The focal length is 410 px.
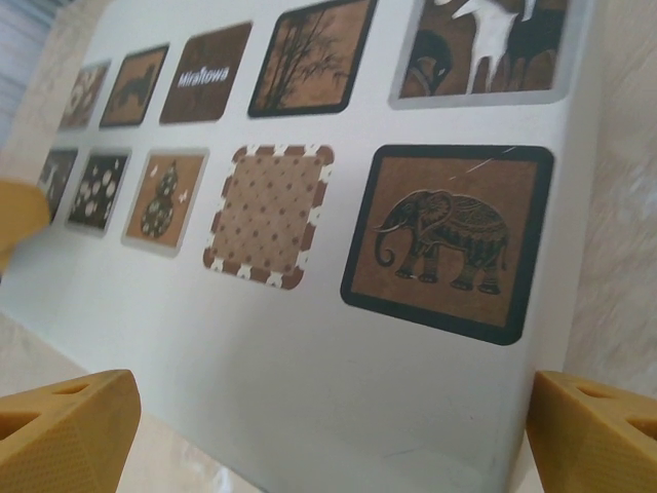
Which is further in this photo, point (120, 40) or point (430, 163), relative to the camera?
point (120, 40)

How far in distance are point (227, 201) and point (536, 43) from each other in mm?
88

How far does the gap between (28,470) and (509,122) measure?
4.16 inches

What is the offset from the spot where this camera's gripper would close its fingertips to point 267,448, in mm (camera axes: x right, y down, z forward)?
(-15, 14, 1)

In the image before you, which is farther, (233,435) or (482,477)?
(233,435)

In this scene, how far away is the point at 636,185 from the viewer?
0.140 m

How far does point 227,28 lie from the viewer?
147mm

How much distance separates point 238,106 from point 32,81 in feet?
1.920

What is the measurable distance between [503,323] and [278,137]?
78 millimetres

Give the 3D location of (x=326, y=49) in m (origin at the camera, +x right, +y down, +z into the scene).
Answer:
(0.000, -0.056, 0.115)

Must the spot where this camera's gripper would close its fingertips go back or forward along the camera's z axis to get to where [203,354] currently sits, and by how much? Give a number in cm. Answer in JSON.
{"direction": "forward", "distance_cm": 1.9}

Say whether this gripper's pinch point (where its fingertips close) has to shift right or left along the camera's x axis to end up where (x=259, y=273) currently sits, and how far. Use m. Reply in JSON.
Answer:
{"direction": "left", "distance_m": 0.019}

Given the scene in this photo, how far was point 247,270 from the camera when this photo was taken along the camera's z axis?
111 mm

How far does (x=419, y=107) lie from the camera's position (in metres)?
0.094

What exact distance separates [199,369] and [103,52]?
182mm

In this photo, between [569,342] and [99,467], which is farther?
[569,342]

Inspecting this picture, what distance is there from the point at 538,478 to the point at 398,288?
0.325 ft

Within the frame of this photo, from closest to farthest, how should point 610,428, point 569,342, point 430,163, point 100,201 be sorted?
point 610,428, point 430,163, point 569,342, point 100,201

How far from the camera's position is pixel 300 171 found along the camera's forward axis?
4.29 inches

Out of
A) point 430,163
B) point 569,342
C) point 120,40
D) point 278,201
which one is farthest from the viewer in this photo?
point 120,40

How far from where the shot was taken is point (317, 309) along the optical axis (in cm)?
9.6

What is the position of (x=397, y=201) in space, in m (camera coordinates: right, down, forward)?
(0.016, -0.010, 0.091)

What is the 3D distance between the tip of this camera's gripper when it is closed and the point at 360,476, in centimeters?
1.9

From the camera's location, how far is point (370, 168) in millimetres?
97

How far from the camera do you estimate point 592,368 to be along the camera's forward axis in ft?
0.437

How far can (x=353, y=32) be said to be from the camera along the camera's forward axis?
0.365ft

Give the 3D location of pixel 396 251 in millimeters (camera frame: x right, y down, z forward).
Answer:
(15, 2, 89)
